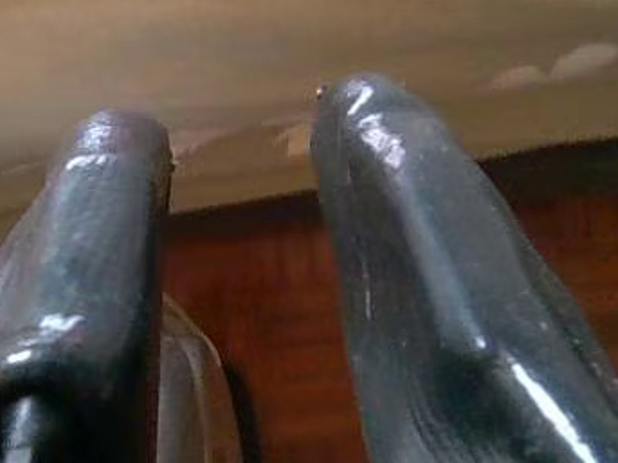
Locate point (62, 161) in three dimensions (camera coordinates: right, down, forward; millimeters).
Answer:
(-26, -7, 72)

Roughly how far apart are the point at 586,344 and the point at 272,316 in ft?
2.02

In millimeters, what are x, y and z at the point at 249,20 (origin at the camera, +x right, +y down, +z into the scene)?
(-17, -60, 202)

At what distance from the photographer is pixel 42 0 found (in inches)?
7.38

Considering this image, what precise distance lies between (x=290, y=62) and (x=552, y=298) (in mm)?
164

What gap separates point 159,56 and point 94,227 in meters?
0.15

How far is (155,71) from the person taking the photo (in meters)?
0.21

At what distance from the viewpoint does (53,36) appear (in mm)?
195

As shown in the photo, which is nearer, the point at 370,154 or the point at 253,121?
the point at 370,154

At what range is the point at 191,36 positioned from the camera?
0.20 metres

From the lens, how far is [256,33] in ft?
0.67

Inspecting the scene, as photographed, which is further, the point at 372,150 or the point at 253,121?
the point at 253,121

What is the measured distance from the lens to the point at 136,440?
0.06 metres

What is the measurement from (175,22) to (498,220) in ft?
0.50

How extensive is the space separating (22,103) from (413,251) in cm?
17.8

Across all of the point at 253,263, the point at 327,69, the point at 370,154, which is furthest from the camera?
the point at 253,263

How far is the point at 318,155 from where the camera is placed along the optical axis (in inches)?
3.85

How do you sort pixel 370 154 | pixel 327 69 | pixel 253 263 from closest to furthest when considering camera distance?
pixel 370 154, pixel 327 69, pixel 253 263

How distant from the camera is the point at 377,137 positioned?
0.250 ft

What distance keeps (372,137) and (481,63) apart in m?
0.16

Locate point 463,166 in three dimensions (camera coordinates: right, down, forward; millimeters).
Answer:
(15, -6, 72)

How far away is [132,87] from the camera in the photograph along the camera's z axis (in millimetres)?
212
